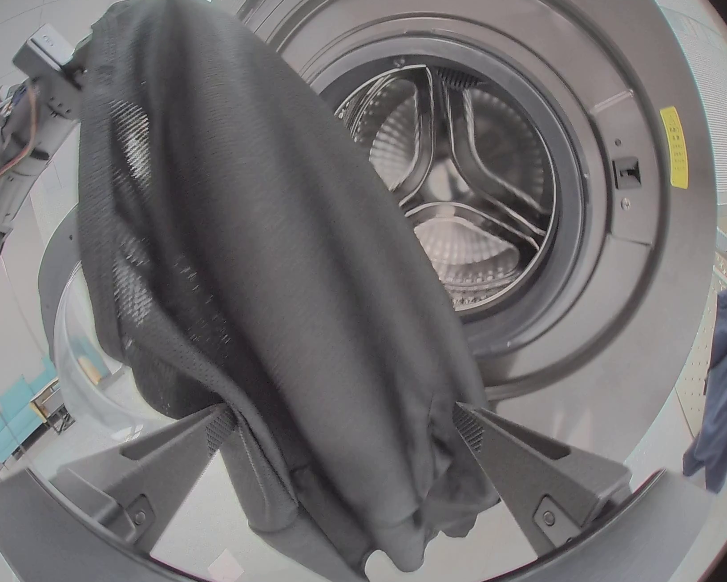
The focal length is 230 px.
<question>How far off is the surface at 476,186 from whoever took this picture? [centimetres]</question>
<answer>38.8 cm.</answer>
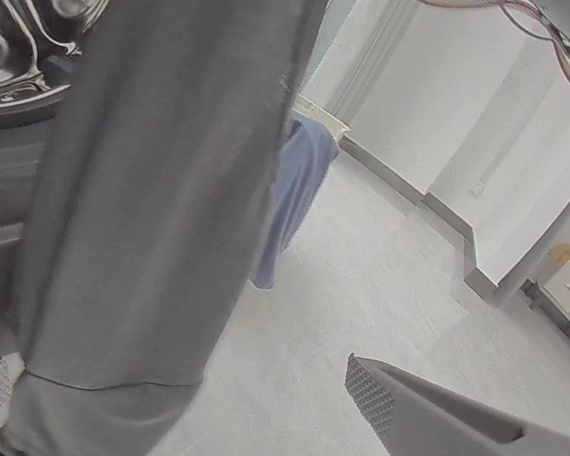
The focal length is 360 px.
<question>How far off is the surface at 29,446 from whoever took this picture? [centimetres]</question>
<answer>23.3 cm.</answer>
